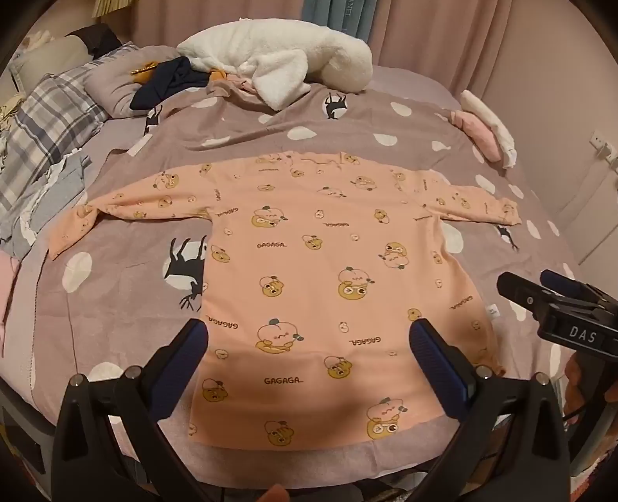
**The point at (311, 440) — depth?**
approximately 16.0 cm

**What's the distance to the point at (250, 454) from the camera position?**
approximately 14.7 cm

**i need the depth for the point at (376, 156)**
approximately 45.8 cm

